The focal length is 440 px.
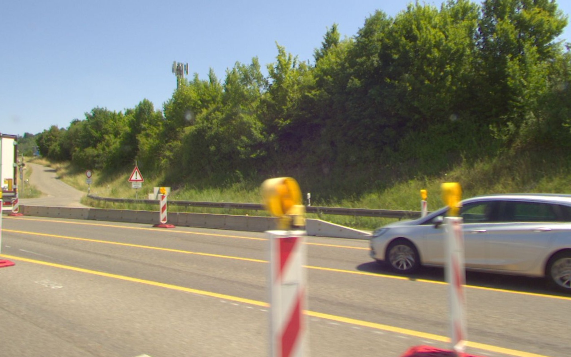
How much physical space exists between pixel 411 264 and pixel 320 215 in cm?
1146

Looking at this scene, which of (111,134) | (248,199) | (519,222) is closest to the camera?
(519,222)

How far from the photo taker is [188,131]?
128ft

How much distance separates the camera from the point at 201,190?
3240cm

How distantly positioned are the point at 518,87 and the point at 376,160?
8.17 m

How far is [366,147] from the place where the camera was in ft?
86.2

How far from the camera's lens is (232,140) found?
1341 inches

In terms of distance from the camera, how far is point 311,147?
30.0 metres

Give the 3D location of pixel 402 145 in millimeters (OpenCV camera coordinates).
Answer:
(6766, -1811, 25422)

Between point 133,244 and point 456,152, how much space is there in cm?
1781

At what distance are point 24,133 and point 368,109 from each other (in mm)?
18292

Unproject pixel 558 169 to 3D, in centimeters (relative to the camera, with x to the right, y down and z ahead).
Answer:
(1180, -38, 1907)

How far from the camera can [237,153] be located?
3378cm

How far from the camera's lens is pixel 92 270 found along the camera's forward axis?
26.8ft

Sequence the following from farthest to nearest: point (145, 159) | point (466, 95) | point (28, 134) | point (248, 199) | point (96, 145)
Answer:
point (96, 145), point (145, 159), point (248, 199), point (466, 95), point (28, 134)

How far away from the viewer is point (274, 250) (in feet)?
37.4

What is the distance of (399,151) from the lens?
2540cm

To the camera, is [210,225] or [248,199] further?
[248,199]

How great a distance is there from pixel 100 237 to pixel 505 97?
70.7ft

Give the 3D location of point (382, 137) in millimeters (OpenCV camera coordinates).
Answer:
(5624, -2280, 25574)

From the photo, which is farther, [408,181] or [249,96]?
[249,96]

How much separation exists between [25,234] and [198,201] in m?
14.4

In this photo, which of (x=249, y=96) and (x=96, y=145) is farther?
(x=96, y=145)
